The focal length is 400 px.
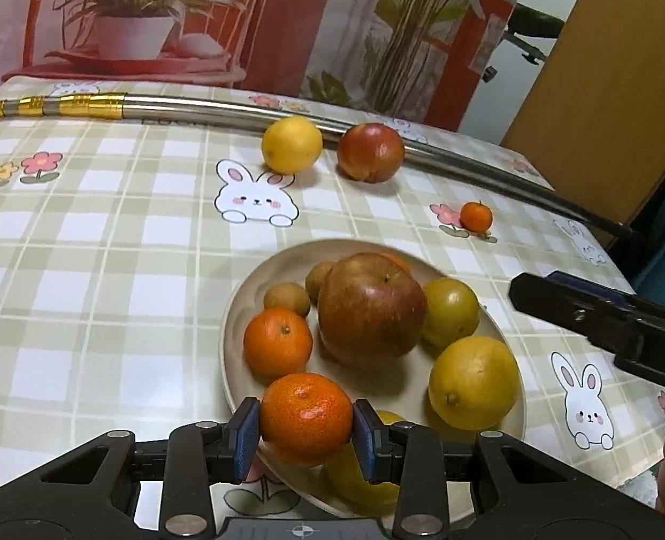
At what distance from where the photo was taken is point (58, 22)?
0.466 metres

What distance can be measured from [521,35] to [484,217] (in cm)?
86.9

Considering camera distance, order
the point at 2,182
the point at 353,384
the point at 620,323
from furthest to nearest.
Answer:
the point at 2,182 > the point at 353,384 > the point at 620,323

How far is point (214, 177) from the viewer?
13.45 inches

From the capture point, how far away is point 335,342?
217mm

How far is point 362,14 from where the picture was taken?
644 mm

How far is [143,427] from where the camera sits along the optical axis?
175 millimetres

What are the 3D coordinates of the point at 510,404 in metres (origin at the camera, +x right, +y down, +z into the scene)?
(0.103, 0.074, 0.204)

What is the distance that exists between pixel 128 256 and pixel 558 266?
457 mm

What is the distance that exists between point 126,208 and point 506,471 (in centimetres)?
30.2

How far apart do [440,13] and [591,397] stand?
0.729m

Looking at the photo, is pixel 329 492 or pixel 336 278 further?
pixel 336 278

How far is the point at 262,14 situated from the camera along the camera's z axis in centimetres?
60.1

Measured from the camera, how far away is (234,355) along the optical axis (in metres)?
0.201

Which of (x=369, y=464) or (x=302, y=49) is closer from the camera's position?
(x=369, y=464)

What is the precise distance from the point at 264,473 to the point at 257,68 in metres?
0.708

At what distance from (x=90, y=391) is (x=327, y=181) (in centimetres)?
29.0

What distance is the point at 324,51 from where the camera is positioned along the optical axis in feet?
2.260

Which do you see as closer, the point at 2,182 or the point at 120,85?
the point at 2,182

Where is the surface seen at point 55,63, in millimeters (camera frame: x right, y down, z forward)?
(-479, -389, 518)

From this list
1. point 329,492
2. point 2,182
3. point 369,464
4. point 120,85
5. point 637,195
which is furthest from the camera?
point 637,195

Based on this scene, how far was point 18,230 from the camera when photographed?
23.1cm

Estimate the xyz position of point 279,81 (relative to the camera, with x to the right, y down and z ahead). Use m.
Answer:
(-0.097, -0.369, 0.714)
